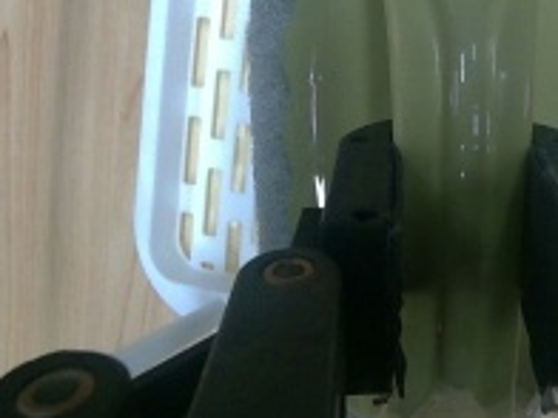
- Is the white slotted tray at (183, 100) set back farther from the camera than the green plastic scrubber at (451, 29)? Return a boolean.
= true
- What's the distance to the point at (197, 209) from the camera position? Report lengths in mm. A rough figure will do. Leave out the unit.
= 211
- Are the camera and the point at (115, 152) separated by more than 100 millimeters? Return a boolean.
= true
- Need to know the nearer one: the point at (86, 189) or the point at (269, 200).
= point at (269, 200)
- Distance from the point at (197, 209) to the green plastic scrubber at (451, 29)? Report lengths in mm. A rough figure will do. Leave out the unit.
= 135
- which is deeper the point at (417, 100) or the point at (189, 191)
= point at (189, 191)
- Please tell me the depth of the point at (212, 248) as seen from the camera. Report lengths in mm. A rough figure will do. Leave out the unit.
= 211
